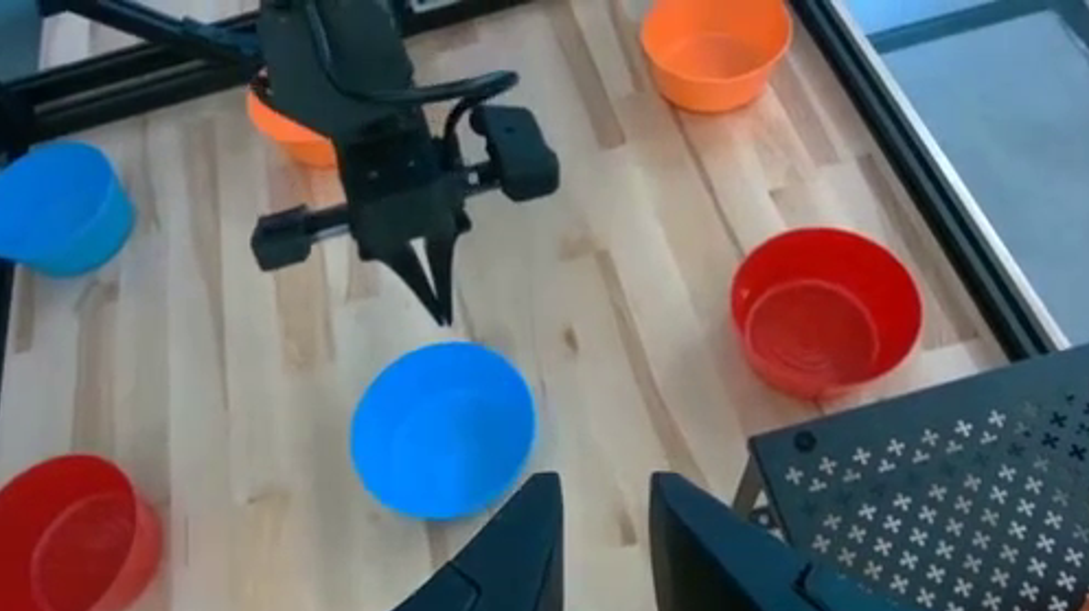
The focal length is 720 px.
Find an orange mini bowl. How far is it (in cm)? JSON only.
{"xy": [715, 42], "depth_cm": 62.3}
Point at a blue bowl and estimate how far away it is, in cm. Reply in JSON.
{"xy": [448, 412], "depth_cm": 49.4}
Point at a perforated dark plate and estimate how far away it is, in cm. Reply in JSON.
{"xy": [978, 489], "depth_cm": 30.9}
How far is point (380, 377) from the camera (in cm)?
48.1
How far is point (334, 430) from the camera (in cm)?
51.8
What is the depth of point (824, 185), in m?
0.554
